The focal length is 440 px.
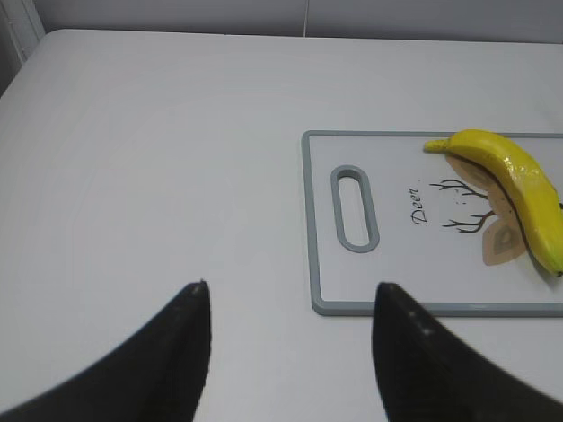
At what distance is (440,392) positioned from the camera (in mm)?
74

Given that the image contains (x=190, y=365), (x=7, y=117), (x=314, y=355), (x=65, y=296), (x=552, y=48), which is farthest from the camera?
(x=552, y=48)

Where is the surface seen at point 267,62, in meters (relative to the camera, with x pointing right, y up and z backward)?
(-0.020, 0.211, -0.621)

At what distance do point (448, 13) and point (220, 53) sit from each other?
34.3 centimetres

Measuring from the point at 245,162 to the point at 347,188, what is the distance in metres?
0.118

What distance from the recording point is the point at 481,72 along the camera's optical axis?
609mm

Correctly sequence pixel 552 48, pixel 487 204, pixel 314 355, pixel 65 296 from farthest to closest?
pixel 552 48 > pixel 487 204 > pixel 65 296 > pixel 314 355

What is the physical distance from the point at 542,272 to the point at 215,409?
306 mm

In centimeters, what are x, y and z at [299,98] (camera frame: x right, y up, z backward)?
(2.3, 14.7, -57.0)

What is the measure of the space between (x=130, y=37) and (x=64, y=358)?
49.1cm

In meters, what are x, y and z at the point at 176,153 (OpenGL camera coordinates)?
(-0.120, 0.066, -0.501)

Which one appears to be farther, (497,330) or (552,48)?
(552,48)

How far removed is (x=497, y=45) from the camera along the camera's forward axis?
2.148ft

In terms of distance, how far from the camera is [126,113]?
54.5 centimetres

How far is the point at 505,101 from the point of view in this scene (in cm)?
56.6

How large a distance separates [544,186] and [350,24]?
0.387 meters

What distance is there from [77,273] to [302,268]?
201mm

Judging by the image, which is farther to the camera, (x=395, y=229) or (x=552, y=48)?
(x=552, y=48)

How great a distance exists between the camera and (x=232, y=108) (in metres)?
0.555

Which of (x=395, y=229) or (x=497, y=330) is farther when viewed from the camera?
(x=395, y=229)

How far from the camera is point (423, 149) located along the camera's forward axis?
504 millimetres

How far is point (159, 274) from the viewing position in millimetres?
400

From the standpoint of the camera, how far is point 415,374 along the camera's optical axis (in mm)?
87
